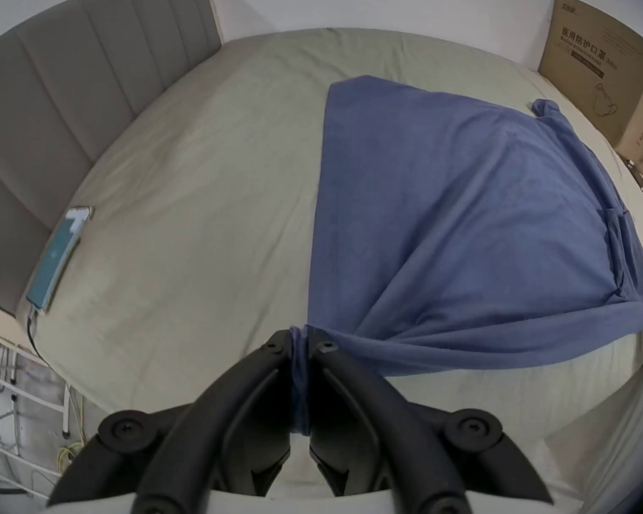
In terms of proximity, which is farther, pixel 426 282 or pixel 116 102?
pixel 116 102

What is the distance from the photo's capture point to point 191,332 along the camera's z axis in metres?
0.163

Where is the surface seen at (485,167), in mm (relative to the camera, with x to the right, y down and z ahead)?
(189, -95, 223)

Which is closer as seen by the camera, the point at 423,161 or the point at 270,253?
the point at 270,253

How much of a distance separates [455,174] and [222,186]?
253 millimetres

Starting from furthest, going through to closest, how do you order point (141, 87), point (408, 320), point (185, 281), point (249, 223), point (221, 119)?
point (141, 87) > point (221, 119) > point (249, 223) > point (185, 281) > point (408, 320)

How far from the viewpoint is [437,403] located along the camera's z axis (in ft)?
0.456

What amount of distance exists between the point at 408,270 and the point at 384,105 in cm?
26.3

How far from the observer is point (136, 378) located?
14.0cm

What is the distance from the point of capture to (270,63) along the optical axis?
435mm

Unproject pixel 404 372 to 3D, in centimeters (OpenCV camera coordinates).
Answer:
(5.5, 7.6, 14.3)

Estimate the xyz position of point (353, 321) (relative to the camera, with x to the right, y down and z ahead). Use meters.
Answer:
(0.023, 0.045, 0.165)

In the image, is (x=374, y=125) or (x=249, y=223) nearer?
(x=249, y=223)

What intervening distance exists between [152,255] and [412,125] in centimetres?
34.2

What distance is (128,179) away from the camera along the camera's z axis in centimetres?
25.7

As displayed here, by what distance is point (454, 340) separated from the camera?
0.147 m

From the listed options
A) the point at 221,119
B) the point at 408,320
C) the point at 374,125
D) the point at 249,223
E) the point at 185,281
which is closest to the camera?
the point at 408,320

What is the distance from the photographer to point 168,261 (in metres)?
0.194

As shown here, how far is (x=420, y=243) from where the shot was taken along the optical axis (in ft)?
0.629

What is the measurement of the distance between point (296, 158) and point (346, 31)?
777mm

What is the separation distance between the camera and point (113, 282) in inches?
7.10

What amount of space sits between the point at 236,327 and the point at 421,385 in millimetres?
138

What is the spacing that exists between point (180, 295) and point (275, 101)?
321 millimetres
